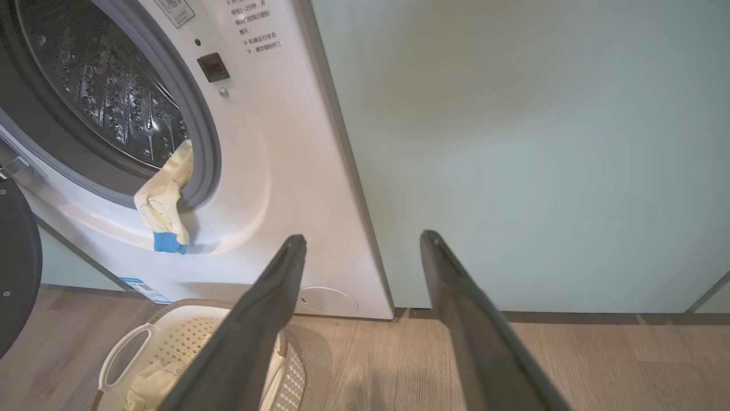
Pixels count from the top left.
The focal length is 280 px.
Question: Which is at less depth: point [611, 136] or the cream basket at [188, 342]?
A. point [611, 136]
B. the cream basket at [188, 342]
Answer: A

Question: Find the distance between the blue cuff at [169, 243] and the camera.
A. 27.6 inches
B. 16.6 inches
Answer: B

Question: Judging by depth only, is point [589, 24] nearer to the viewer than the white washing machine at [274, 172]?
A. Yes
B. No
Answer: A

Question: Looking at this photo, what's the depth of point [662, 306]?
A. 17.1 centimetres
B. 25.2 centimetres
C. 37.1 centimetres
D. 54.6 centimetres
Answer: C

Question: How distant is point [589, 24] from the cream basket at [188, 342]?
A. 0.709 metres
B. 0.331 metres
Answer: A

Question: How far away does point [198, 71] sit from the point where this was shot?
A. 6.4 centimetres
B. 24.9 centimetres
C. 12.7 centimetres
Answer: B

